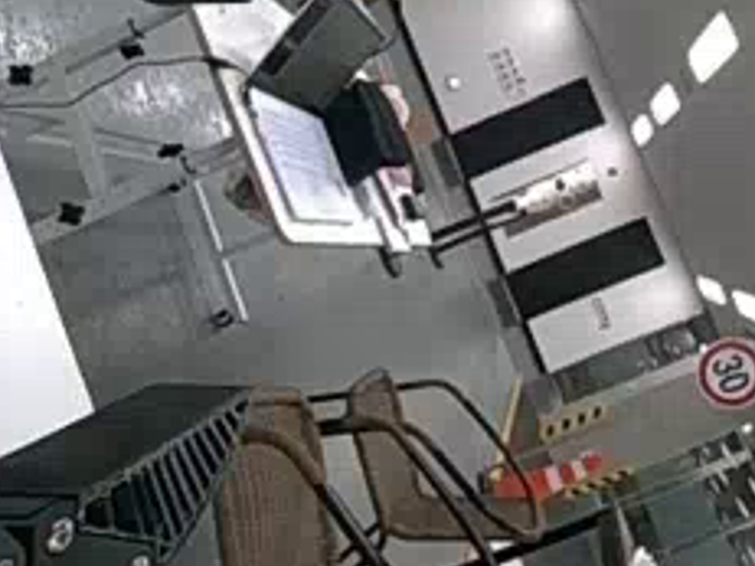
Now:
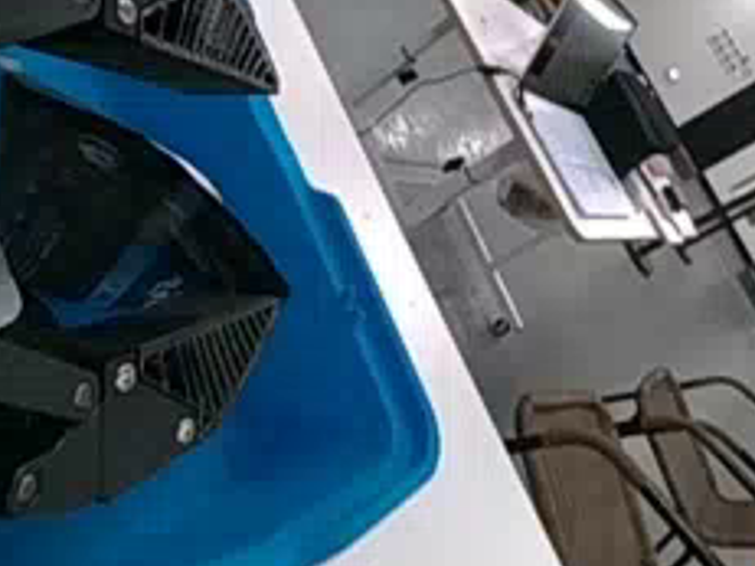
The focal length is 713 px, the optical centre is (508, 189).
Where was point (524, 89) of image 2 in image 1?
[252, 87]
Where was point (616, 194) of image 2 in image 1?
[341, 200]
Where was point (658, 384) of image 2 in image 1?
[374, 385]
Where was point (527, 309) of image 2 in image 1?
[256, 301]
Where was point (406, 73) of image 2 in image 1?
[131, 48]
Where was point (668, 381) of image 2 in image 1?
[385, 382]
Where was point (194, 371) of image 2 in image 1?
on the gripper
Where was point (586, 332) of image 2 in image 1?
[321, 328]
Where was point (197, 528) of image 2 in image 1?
out of view
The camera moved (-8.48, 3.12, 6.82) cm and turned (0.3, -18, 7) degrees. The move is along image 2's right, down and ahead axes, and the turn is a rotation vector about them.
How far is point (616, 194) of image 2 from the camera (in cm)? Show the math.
Same point in image 1: (341, 200)
Lens distortion: small
Without the rotation = (341, 200) rotated by (-0.3, 18, -7) degrees = (570, 210)
Shift in x = 570 − 616 = -46 px
Pixels from centre = 570 − 508 = 62 px
Depth = (focal length × move right − pixels from centre × move ahead) / shift = (713 × (-8.48) − 62 × 6.82) / (-46) = (-6046.24 − 422.84) / (-46) = -6469.08 / (-46) = 140.6 cm
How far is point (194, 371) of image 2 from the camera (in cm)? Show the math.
Same point in image 1: it moves with the camera, so can't triangulate
Estimated depth ≈ 14.8 cm
